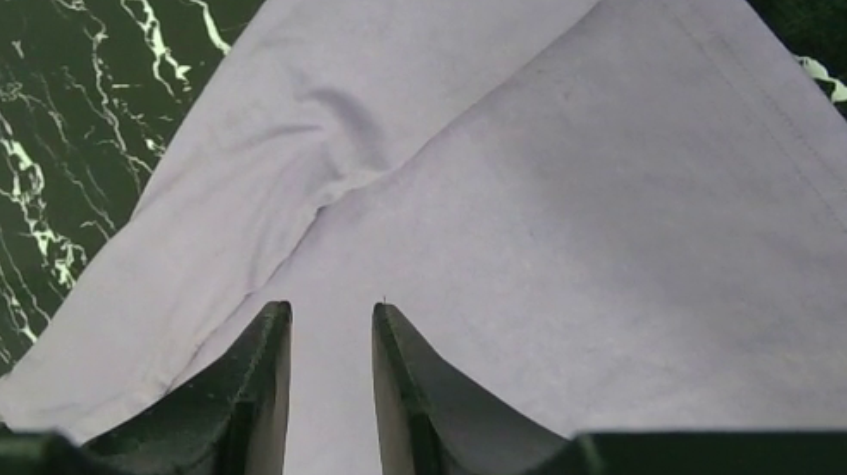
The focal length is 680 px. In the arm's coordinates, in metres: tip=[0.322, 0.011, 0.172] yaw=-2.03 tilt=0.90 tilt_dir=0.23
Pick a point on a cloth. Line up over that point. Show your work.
Cloth: pixel (505, 114)
Going straight down, the gripper lands at: (581, 209)
Gap right in the picture ≈ -0.034 m
Gap up in the picture ≈ 0.037 m
Picture right, in the arm's axes = (cos(yaw), sin(yaw)) = (cos(-2.03), sin(-2.03)) = (-0.443, -0.896)
Picture up, in the arm's axes = (-sin(yaw), cos(yaw)) = (0.896, -0.443)
Move = gap right · picture right + gap up · picture up = -0.034 · (-0.443, -0.896) + 0.037 · (0.896, -0.443) = (0.048, 0.014) m
Goal = tip + move = (0.322, 0.011) + (0.048, 0.014) = (0.370, 0.025) m
Distance to move = √(0.048² + 0.014²) = 0.050 m
Lined up to begin with (within 0.02 m)? 0.050 ≥ 0.02, so no
